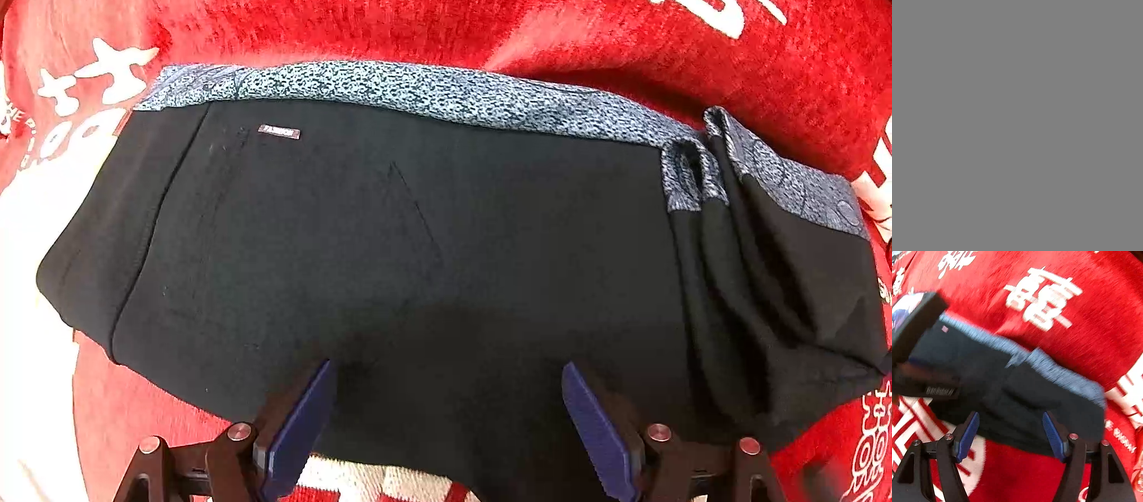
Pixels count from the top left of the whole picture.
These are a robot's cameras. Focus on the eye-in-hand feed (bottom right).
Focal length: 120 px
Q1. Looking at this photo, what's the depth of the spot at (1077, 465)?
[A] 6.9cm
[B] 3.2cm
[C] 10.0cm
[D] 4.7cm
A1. [D]

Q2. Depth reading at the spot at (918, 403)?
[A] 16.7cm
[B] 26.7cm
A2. [A]

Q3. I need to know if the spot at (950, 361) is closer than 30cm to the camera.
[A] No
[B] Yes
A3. [B]

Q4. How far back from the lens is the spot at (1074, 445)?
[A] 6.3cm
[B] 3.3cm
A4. [A]

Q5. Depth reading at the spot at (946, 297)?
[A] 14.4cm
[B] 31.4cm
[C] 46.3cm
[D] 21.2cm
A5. [B]

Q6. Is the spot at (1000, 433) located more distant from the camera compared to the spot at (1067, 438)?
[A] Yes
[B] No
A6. [A]

